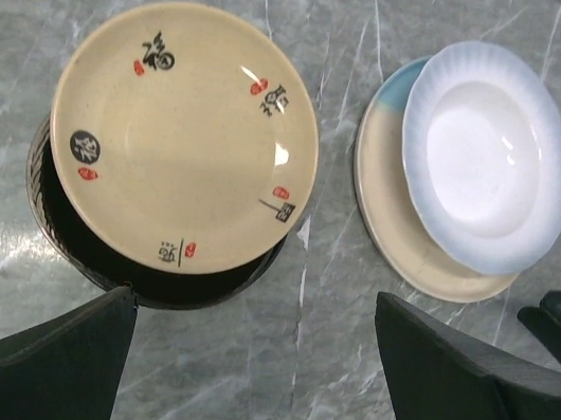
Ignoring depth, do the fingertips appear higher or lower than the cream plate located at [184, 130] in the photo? lower
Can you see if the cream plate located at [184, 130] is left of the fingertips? yes
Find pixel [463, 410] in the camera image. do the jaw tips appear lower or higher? higher
